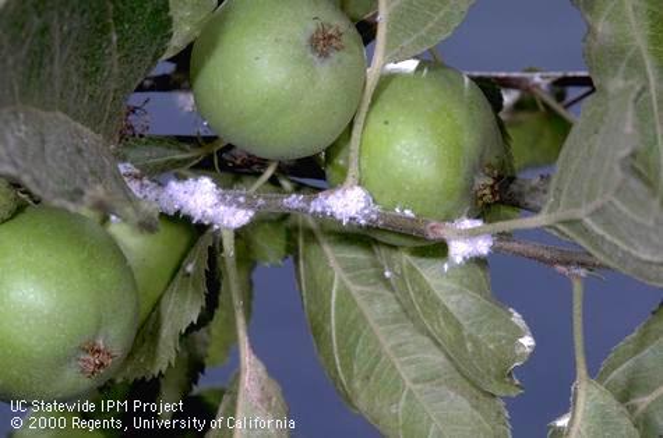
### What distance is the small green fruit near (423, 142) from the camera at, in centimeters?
41.9

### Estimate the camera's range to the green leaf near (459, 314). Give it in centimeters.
44.0

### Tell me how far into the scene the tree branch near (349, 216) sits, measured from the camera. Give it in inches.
16.4

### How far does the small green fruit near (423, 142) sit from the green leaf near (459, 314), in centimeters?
4.9

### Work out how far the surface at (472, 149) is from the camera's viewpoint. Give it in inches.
16.7

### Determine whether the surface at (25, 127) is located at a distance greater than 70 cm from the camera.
no

